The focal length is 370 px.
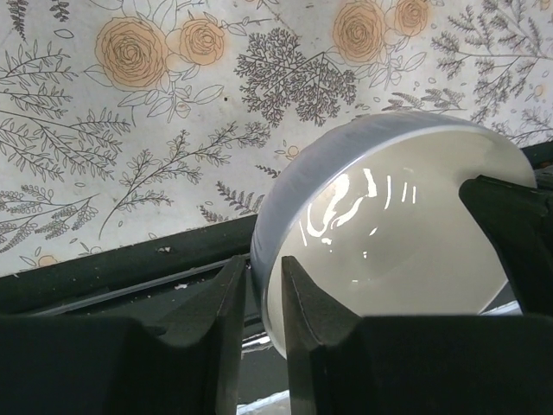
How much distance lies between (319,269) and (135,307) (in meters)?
0.142

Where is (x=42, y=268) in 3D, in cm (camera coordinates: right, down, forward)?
(-14.8, 3.9, 23.1)

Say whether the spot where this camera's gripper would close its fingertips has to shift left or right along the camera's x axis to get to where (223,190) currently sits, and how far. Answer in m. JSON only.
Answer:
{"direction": "left", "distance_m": 0.031}

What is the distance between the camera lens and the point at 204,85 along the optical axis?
0.754 ft

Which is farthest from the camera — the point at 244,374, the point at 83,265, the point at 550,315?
the point at 244,374

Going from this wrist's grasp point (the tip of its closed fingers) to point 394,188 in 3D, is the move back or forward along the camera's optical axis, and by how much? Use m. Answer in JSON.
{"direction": "forward", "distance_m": 0.031}

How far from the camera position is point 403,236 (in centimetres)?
18.9

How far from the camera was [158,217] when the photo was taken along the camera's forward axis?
0.794 ft

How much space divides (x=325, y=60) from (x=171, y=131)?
112 millimetres

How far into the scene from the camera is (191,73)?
22.6cm

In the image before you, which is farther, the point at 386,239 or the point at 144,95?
the point at 144,95

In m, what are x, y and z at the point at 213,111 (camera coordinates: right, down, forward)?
(-0.040, -0.061, 0.235)

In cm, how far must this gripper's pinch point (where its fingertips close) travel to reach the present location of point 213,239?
11.8

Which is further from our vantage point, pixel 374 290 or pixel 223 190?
pixel 223 190

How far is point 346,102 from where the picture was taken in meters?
0.261

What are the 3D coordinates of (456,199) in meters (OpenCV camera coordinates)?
(0.085, -0.004, 0.176)

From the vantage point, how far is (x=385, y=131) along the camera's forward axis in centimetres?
11.8

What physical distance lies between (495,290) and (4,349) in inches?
7.45

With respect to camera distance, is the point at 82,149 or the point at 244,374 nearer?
the point at 82,149

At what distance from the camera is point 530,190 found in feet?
0.459

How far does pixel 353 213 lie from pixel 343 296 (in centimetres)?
4.2

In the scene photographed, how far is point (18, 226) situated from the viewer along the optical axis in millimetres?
218

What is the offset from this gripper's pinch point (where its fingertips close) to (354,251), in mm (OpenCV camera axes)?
(44, 2, 41)

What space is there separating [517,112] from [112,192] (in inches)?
12.55

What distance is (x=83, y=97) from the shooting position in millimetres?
211

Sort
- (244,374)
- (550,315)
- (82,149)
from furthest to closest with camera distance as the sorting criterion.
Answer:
(244,374), (82,149), (550,315)

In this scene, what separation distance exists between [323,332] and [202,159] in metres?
0.188
